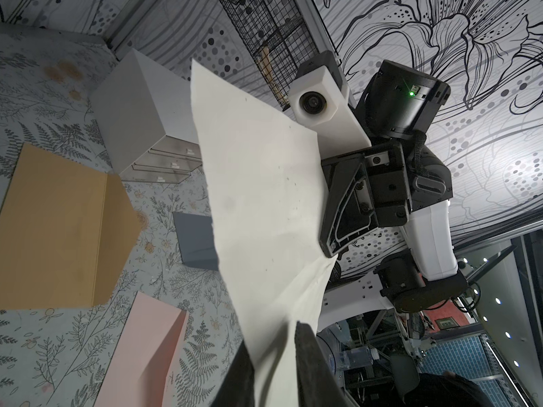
Between the spot at 418,146 and the spot at 130,372, which is further from where the shot was taken?
the spot at 130,372
Can you tell me which is farther away, the spot at 356,25 or the spot at 106,387?
the spot at 356,25
What's the range from the camera to the spot at 282,342 (m)? A rough figure will do.
around 0.09 meters
From the camera's viewpoint, is the spot at 456,216 closer in than the spot at 391,135?
no
Roughly how far is the spot at 282,342 from the spot at 391,135 in the actual scene (m)? A rough figure will do.
around 0.23 meters
Distance between the spot at 106,387 and the spot at 456,216 please
Answer in m. A rough figure will do.
around 0.91 meters
